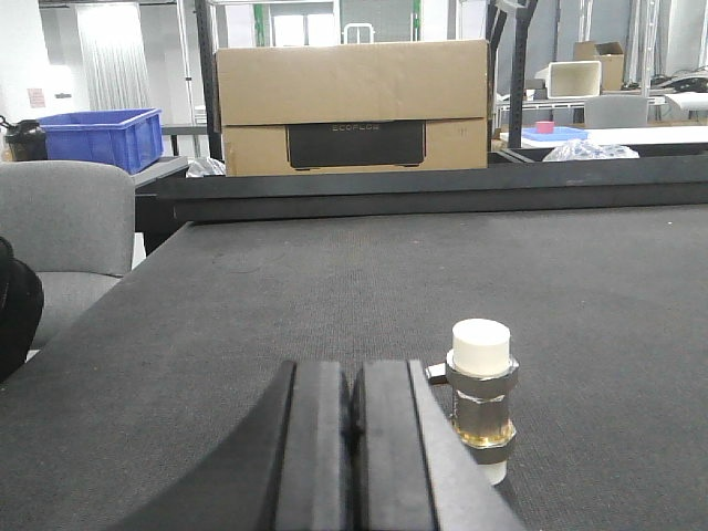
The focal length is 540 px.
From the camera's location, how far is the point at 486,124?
993 millimetres

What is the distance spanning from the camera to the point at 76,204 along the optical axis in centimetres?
111.3

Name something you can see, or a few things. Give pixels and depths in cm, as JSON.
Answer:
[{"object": "conveyor", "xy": [333, 288], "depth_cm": 62.6}, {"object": "cardboard box", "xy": [352, 77], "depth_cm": 91.0}]

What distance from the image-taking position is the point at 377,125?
93.1 centimetres

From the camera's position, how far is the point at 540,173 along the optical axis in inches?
35.91

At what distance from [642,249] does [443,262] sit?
0.837 feet

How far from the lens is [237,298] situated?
617 mm

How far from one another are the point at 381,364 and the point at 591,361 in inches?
15.91

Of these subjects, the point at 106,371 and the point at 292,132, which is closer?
the point at 106,371

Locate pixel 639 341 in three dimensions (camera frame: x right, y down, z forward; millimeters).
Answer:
(258, 86, 475)

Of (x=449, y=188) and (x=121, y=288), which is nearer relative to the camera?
(x=121, y=288)

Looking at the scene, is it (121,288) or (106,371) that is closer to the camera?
(106,371)

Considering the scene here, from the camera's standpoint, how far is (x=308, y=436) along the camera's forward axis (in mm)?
82

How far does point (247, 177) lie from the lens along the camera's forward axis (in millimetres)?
920

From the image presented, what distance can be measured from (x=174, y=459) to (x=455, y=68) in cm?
76.3

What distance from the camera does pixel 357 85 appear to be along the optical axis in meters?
0.912

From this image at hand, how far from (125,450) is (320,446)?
33.2cm

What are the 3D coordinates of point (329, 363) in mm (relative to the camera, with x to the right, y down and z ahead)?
(-2, 23, 102)
